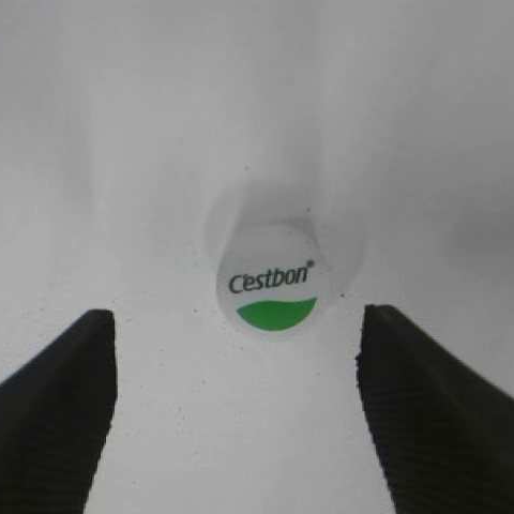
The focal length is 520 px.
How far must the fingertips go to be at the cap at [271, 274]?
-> 1.9 centimetres
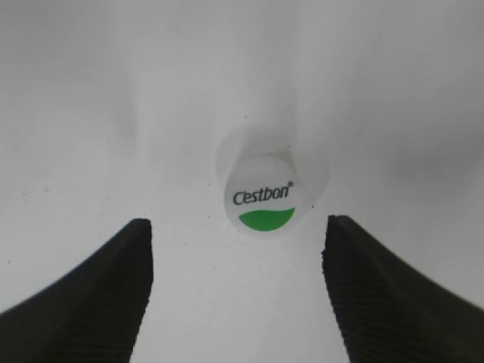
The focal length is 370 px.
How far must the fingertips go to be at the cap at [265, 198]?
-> 1.8 centimetres
